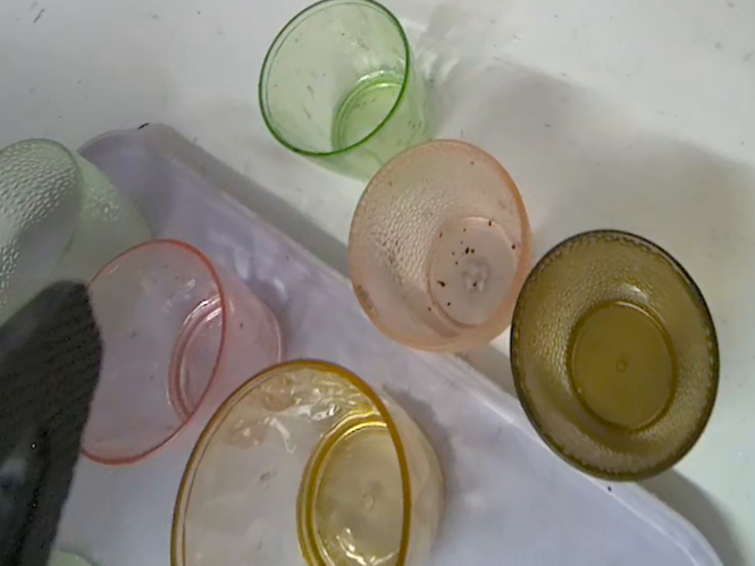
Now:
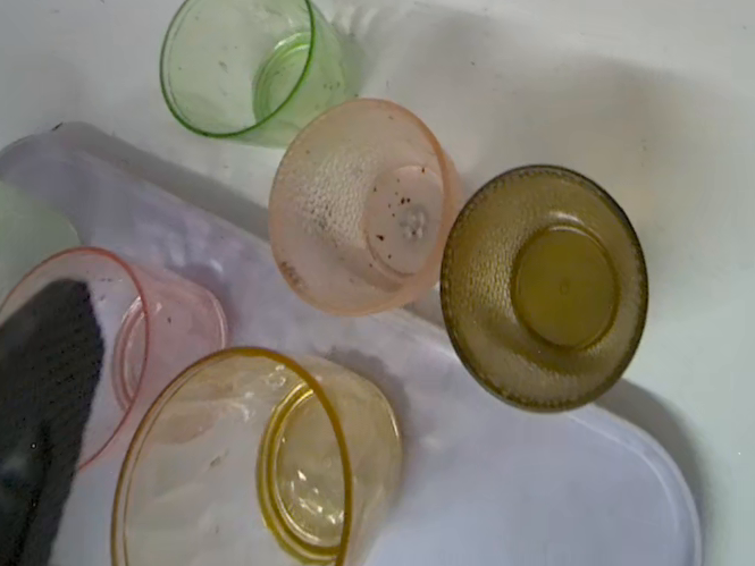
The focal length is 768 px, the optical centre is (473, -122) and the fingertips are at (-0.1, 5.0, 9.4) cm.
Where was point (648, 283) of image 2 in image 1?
[719, 366]
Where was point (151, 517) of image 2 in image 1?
[208, 516]
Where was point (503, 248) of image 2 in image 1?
[564, 314]
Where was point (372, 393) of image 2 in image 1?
[422, 436]
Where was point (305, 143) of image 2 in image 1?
[389, 174]
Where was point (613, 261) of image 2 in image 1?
[675, 345]
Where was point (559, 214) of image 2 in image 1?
[627, 287]
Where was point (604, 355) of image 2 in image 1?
[659, 438]
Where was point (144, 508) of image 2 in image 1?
[203, 505]
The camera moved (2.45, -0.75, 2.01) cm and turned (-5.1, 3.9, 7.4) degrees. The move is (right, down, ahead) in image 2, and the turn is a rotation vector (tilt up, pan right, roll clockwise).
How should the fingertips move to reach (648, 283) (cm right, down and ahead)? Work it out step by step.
In image 1: (719, 366)
Lens distortion: small
Corrected for the turn = (719, 366) rotated by (5.1, -3.9, -7.4) degrees = (704, 237)
Shift in x = 704 - 648 = 56 px
Pixels from centre = 704 - 473 = 231 px
Depth = (focal length * move right - pixels from centre * move ahead) / shift = (768 * 2.45 - 231 * 2.01) / 56 = (1881.6 - 464.31) / 56 = 1417.29 / 56 = 25.3 cm
Right of the camera ≈ 5.8 cm
Down from the camera ≈ 12.6 cm
From the fingertips = (right, down, depth) - fingertips = (5.8, 12.6, 25.3) - (-0.1, 5.0, 9.4) = (5.9, 7.6, 15.9) cm
Between the fingers? no
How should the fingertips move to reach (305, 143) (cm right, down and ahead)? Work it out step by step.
In image 1: (389, 174)
Lens distortion: small
Corrected for the turn = (389, 174) rotated by (5.1, -3.9, -7.4) degrees = (373, 111)
Shift in x = 373 - 305 = 68 px
Pixels from centre = 373 - 473 = -100 px
Depth = (focal length * move right - pixels from centre * move ahead) / shift = (768 * 2.45 - (-100) * 2.01) / 68 = (1881.6 - (-201)) / 68 = 2082.6 / 68 = 30.6 cm
Right of the camera ≈ -6.7 cm
Down from the camera ≈ 9.9 cm
From the fingertips = (right, down, depth) - fingertips = (-6.7, 9.9, 30.6) - (-0.1, 5.0, 9.4) = (-6.6, 4.9, 21.2) cm
Between the fingers? no
